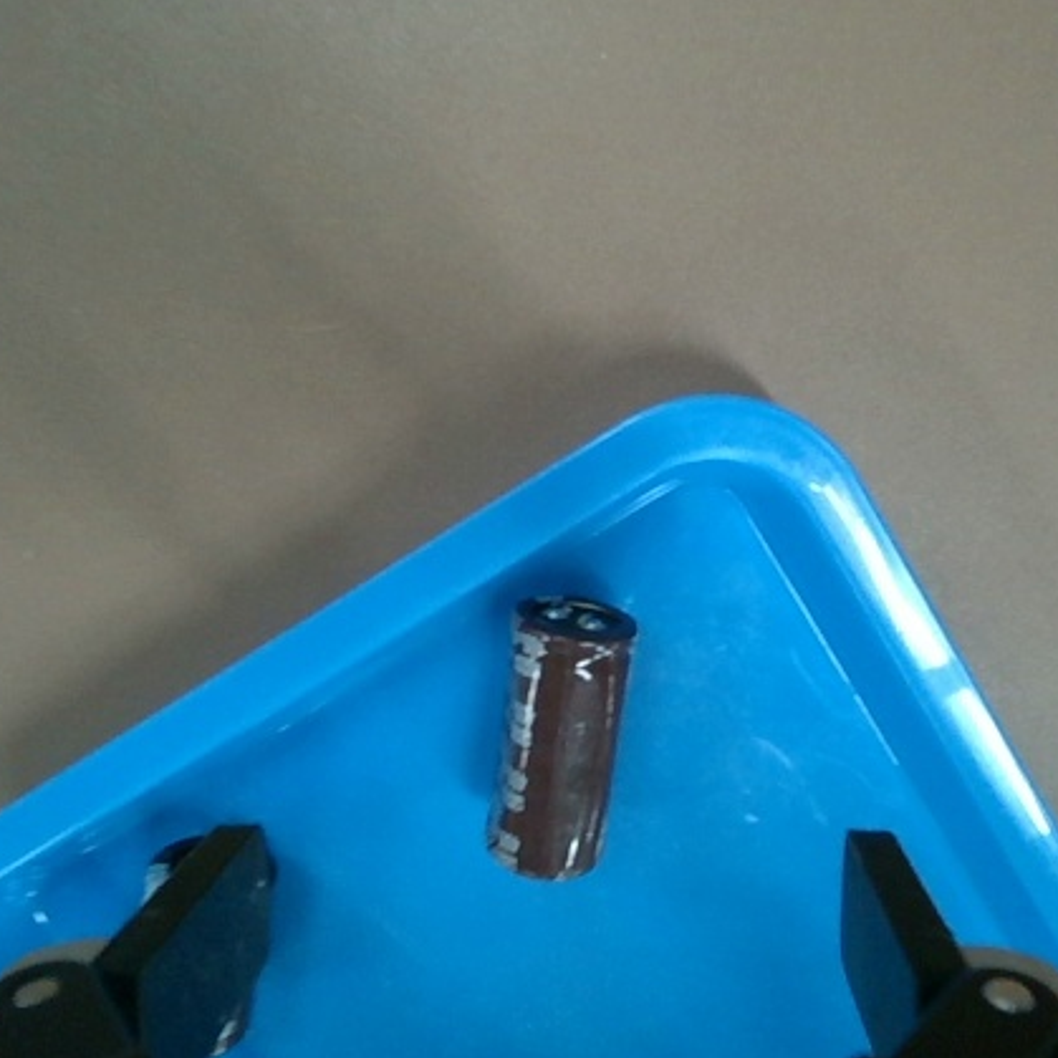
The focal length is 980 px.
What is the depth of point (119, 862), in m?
0.254
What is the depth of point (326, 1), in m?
0.213
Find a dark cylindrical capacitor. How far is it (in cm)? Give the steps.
Position in the image: (571, 642)
Opposite edges: (539, 877), (579, 600)
Apparent size = sqrt((579 - 539)^2 + (877 - 600)^2) = 280 px
Physical size ≈ 6.4 cm
Distance = focal length * physical size / apparent size = 980 * 6.4 / 280 = 22.4 cm
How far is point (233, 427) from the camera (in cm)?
23.3
